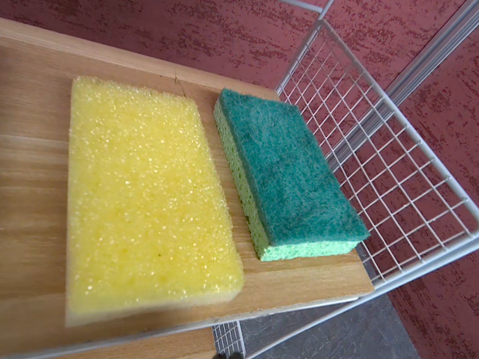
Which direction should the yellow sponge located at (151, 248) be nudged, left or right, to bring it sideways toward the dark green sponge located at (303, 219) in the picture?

right

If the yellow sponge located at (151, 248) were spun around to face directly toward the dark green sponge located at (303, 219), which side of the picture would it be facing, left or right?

right

